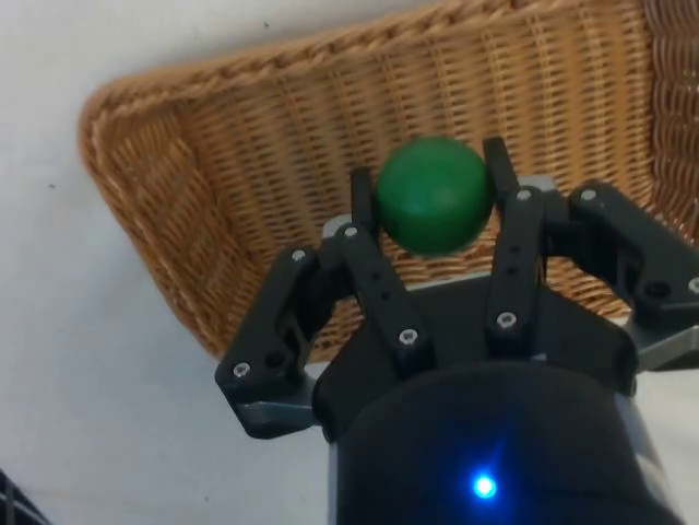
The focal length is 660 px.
Say the depth of the point at column 624, row 32. Round it. Answer: That's 0.32m.
Length of the straight line joining the point at column 320, row 177 and the point at column 624, row 32? Round it. Answer: Best guess: 0.17m.
I'm trying to figure out if the point at column 101, row 183 or the point at column 320, row 177 is closer to the camera. Which? Answer: the point at column 101, row 183
